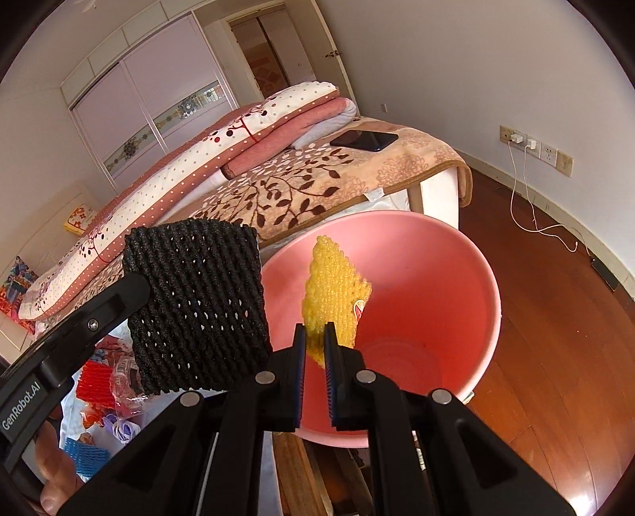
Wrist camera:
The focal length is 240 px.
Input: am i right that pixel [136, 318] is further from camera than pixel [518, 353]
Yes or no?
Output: No
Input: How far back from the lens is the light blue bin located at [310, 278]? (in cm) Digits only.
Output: Light blue bin not visible
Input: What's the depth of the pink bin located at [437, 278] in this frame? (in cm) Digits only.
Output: 23.8
